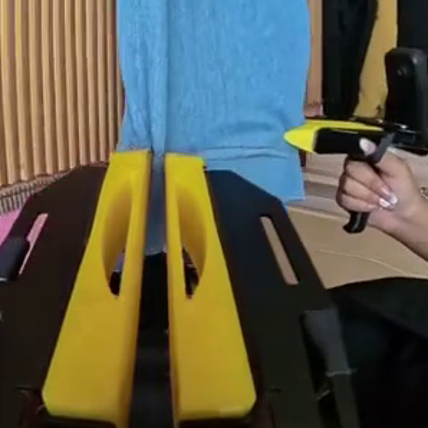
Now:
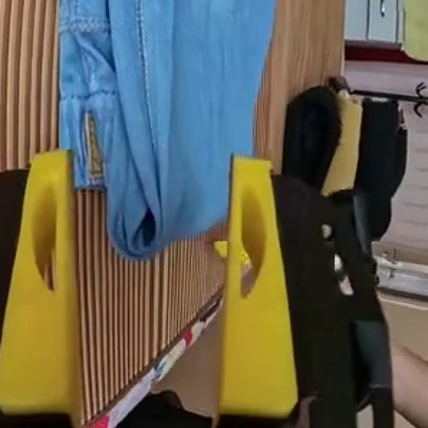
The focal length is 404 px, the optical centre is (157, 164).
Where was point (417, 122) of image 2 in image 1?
out of view
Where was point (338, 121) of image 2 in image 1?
out of view
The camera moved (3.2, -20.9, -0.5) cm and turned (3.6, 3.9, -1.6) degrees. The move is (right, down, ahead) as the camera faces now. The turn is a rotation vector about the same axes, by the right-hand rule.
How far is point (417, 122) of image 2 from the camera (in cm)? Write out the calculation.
In image 1: out of view, so can't triangulate
Depth ~ 256.6 cm
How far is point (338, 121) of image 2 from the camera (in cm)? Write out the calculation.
In image 1: out of view, so can't triangulate
Depth ~ 78.2 cm
